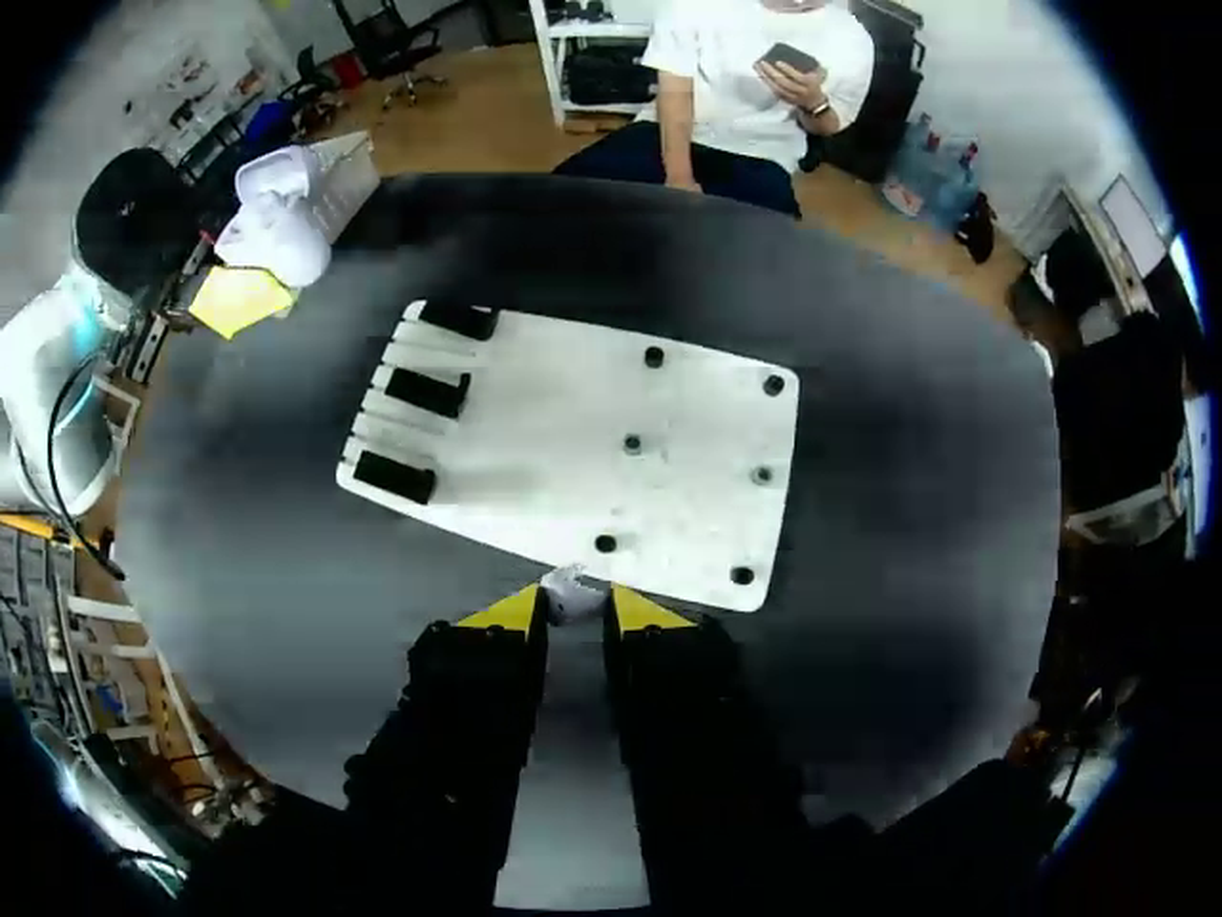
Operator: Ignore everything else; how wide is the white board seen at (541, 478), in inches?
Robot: 6.2 inches
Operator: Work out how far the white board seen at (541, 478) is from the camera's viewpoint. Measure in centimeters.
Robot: 24.3 centimeters
